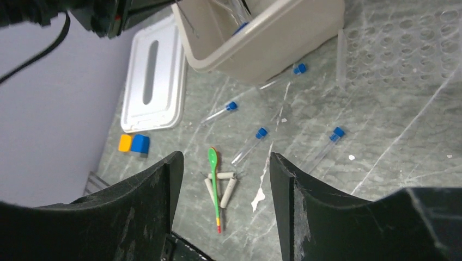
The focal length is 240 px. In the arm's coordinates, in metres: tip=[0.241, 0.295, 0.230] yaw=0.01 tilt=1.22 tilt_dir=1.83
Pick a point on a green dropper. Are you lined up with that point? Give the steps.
Green dropper: at (214, 185)
Going straight down, the gripper lands at: (320, 179)
Error right in the image ≈ -0.173 m
Error up in the image ≈ -0.005 m
Image right, in the arm's axes = (cos(yaw), sin(yaw)) = (cos(0.01), sin(0.01)) = (1.000, 0.010)
Image up, in the arm's axes = (-sin(yaw), cos(yaw)) = (-0.010, 1.000)
Move = error right × image right + error up × image up = -0.173 × (1.000, 0.010) + (-0.005) × (-0.010, 1.000) = (-0.173, -0.007) m
Goal = tip + move = (0.241, 0.295) + (-0.173, -0.007) = (0.068, 0.288) m
Length of the move = √((-0.173)² + (-0.007)²) = 0.173 m
Lined up (within 0.02 m)? 0.173 ≥ 0.02, so no
